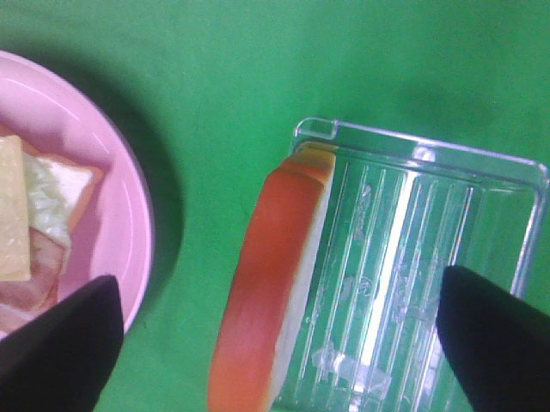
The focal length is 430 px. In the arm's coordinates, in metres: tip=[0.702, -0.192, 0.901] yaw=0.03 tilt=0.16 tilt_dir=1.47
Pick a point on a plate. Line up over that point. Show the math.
Plate: at (43, 107)
Where the gripper would land: (273, 273)
Error right in the picture ~ -0.134 m
Error up in the picture ~ 0.049 m
Picture right, in the arm's axes = (cos(yaw), sin(yaw)) = (cos(0.03), sin(0.03)) = (1.000, 0.030)
Picture up, in the arm's axes = (-sin(yaw), cos(yaw)) = (-0.030, 1.000)
Move = error right * picture right + error up * picture up = -0.134 * (1.000, 0.030) + 0.049 * (-0.030, 1.000) = (-0.135, 0.045) m
Target = tip + move = (0.702, -0.192) + (-0.135, 0.045) = (0.567, -0.147) m
Length of the move = sqrt((-0.135)**2 + 0.045**2) = 0.142 m
Lined up already (within 0.02 m)? 0.142 >= 0.02, so no
